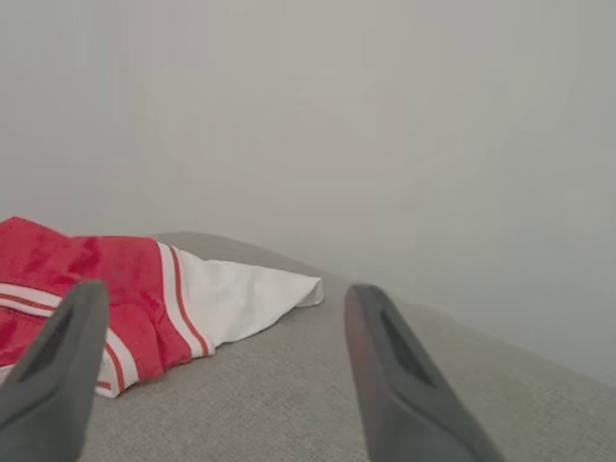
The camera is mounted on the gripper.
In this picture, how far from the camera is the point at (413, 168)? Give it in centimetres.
Maybe 48.7 cm.
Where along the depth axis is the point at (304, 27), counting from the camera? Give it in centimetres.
It's about 49.3 cm away.
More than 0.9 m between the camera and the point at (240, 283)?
nope
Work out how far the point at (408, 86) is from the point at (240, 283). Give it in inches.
That's roughly 7.7 in.
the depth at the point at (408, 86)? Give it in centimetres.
46.5 cm from the camera.
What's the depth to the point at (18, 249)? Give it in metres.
Estimated at 0.366 m.
